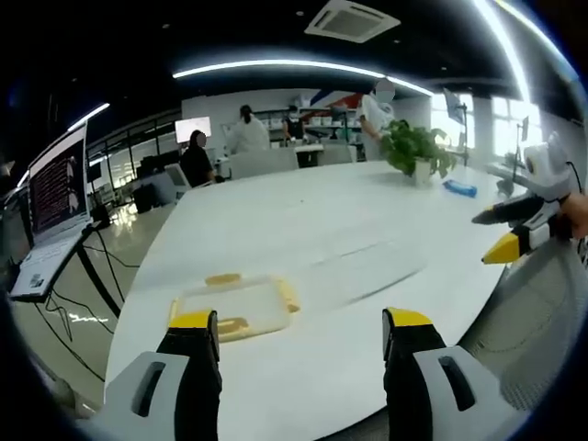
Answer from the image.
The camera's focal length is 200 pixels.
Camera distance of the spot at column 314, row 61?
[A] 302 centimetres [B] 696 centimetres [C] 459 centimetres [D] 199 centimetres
[A] 302 centimetres
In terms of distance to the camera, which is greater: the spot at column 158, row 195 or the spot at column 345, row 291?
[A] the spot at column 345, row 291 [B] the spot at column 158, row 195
[B] the spot at column 158, row 195
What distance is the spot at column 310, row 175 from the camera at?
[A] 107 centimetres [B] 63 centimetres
[A] 107 centimetres
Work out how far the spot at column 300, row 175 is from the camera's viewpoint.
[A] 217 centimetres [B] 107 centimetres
[B] 107 centimetres
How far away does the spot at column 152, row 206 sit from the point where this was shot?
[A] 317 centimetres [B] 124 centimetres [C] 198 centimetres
[A] 317 centimetres
